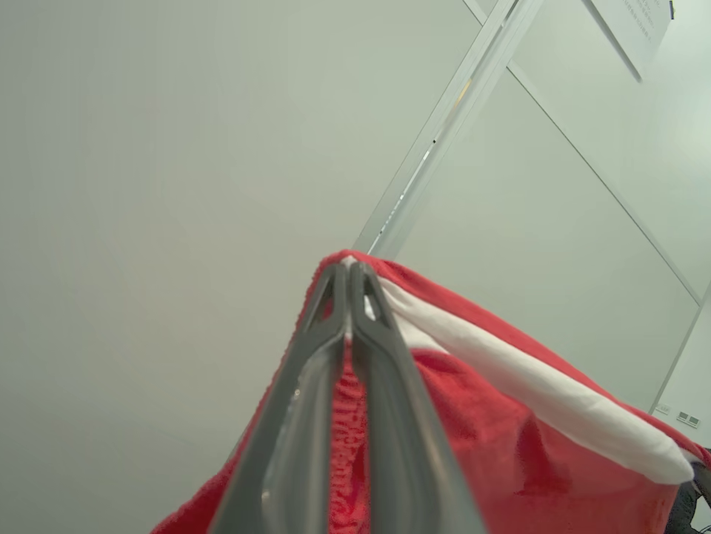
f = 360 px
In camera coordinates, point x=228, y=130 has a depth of 0.425m.
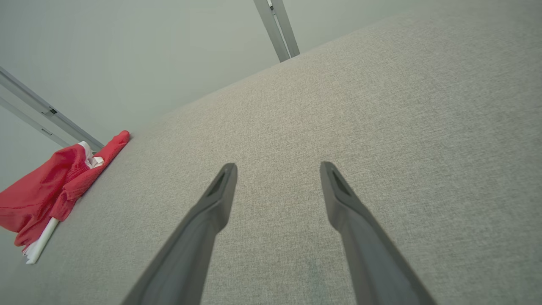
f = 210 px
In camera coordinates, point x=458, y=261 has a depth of 0.134m.
